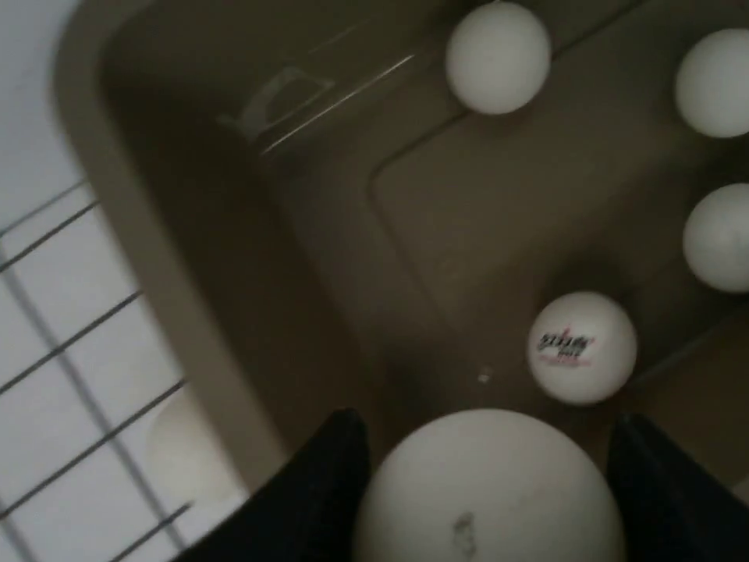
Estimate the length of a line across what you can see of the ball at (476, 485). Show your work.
True span ≈ 3.5 cm
Opposite edges: (369, 485), (607, 485)
Apparent span = 607 - 369 = 238 px
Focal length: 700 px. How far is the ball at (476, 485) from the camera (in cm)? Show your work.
Depth = focal length · true span / apparent span = 700 · 3.5 / 238 = 10.3 cm
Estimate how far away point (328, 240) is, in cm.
29.7
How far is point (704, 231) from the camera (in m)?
0.274
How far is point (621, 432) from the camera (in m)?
0.108
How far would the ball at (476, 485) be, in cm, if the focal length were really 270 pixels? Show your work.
Depth = focal length · true span / apparent span = 270 · 3.5 / 238 = 4.0 cm
